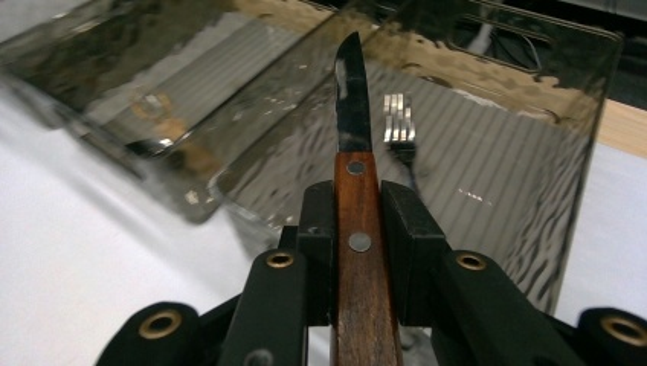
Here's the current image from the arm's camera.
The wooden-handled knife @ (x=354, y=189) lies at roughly 96 millimetres from the camera.
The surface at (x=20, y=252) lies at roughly 227 millimetres from the camera.
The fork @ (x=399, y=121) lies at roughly 291 millimetres from the camera.
